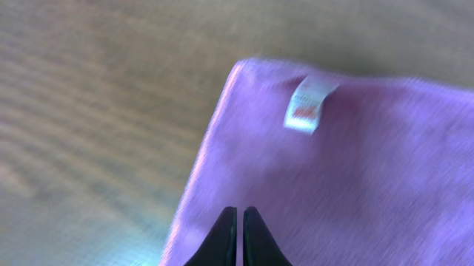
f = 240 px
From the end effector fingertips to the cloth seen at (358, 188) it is 9 centimeters.
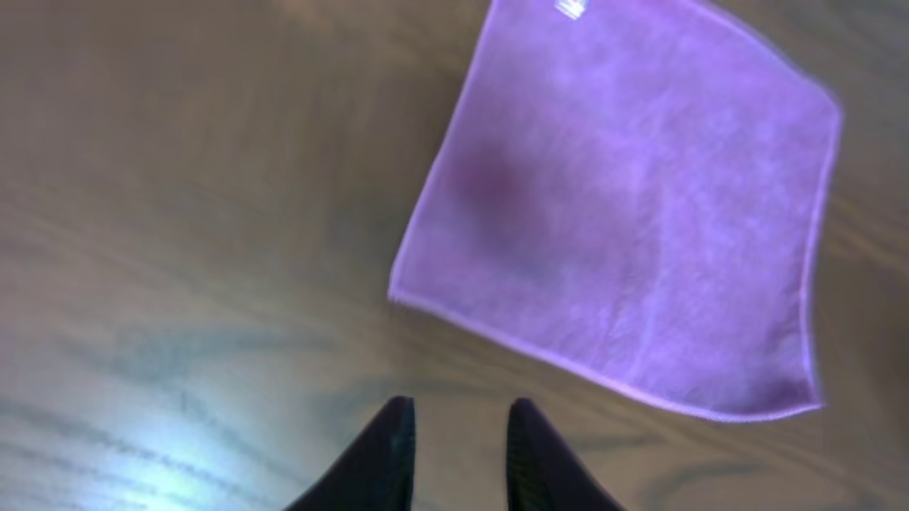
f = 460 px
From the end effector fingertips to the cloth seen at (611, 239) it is 24 centimeters.
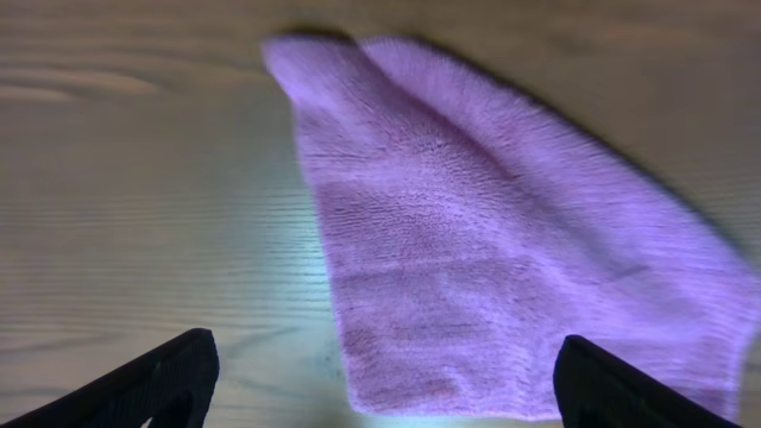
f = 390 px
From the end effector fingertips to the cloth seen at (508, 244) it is 19 centimeters.
